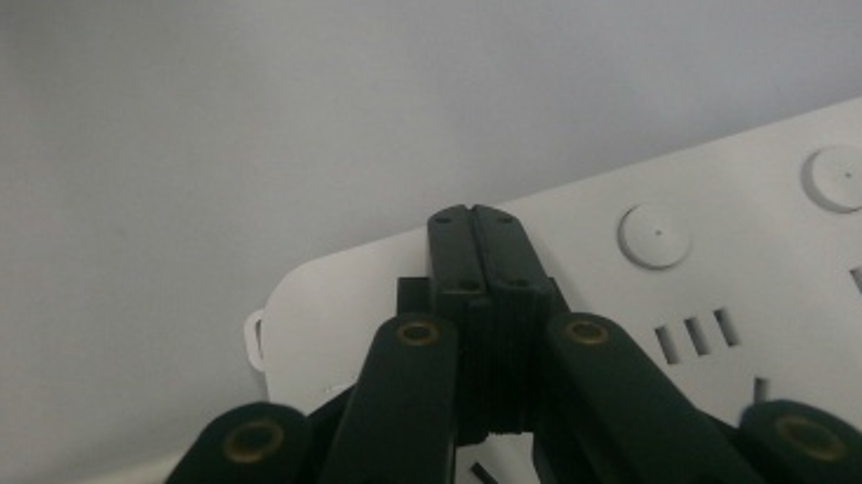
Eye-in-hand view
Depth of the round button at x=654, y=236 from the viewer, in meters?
About 0.11 meters.

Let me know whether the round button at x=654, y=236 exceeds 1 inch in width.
No.

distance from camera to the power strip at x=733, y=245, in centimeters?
About 11 centimeters.

